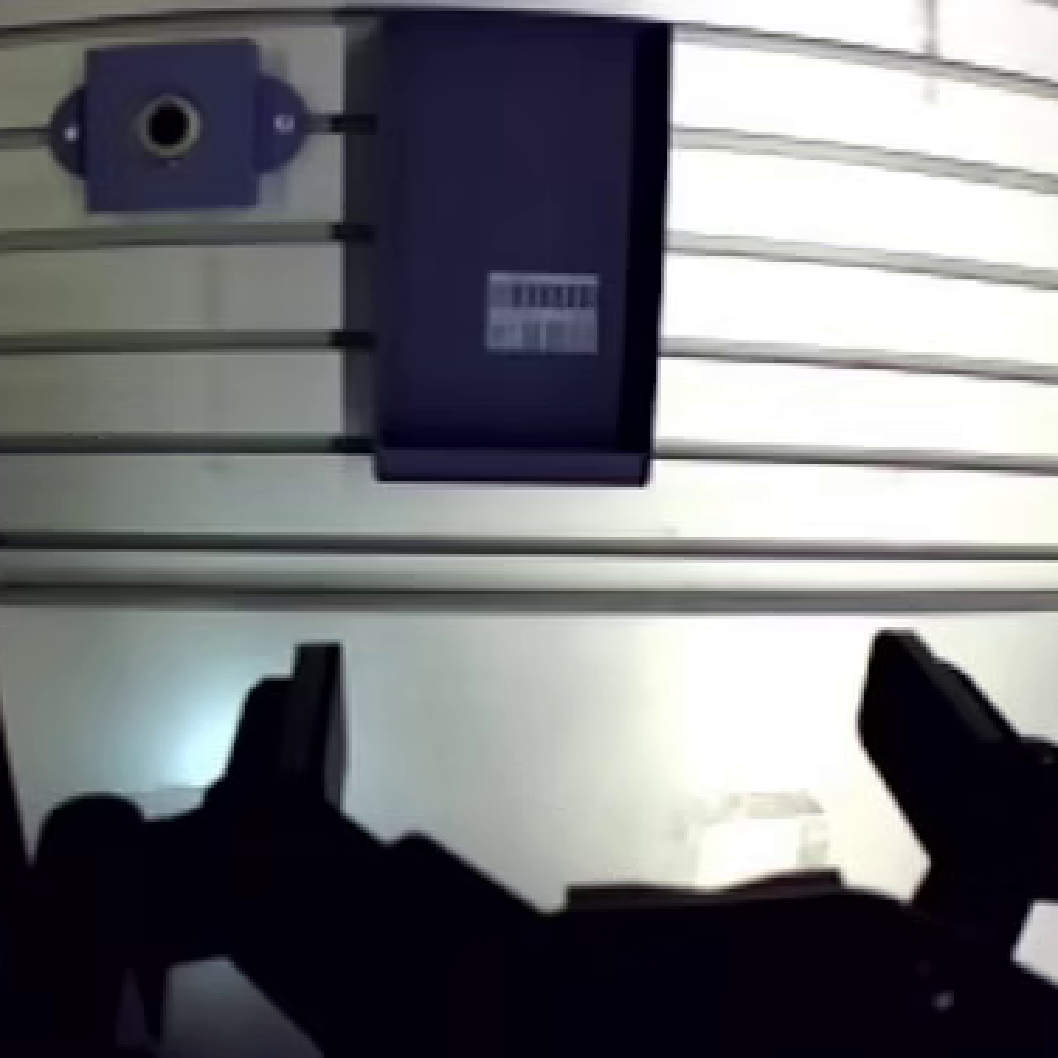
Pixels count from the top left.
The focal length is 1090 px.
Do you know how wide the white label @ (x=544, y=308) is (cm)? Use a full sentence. The real width of the white label @ (x=544, y=308) is roughly 3.6 centimeters.
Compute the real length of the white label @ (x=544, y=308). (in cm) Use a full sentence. The overall length of the white label @ (x=544, y=308) works out to 5.2 centimeters.
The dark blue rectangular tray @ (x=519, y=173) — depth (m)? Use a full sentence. The estimated depth of the dark blue rectangular tray @ (x=519, y=173) from the camera is 0.461 meters.
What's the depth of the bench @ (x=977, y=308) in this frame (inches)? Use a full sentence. In this image, the depth of the bench @ (x=977, y=308) is roughly 19.1 inches.
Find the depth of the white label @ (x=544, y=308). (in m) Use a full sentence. In this image, the depth of the white label @ (x=544, y=308) is roughly 0.481 meters.
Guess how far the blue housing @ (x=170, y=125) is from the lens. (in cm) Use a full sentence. The depth of the blue housing @ (x=170, y=125) is 43.9 centimeters.
